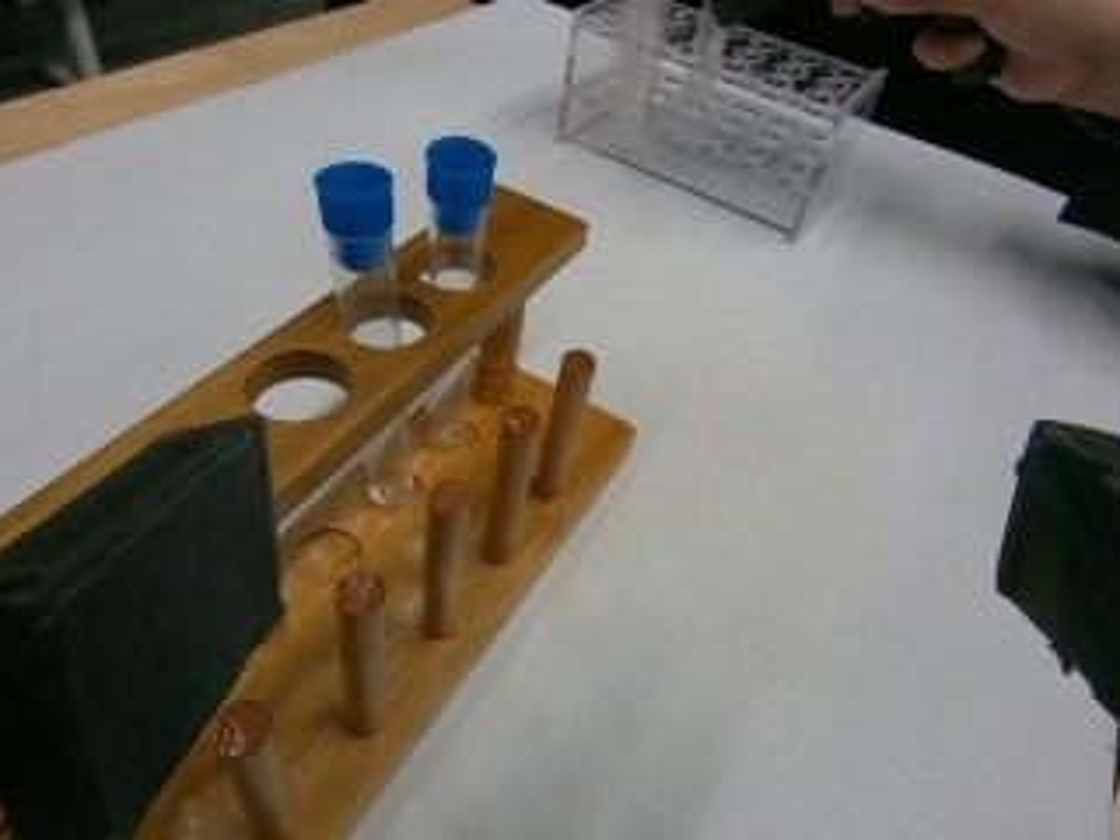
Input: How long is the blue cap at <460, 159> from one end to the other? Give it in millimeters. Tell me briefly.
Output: Looks like 22 mm.
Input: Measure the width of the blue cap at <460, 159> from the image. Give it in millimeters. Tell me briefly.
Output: I'd put it at 14 mm.
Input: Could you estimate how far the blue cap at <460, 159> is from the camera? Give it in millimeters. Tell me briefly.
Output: The camera is 176 mm from the blue cap at <460, 159>.
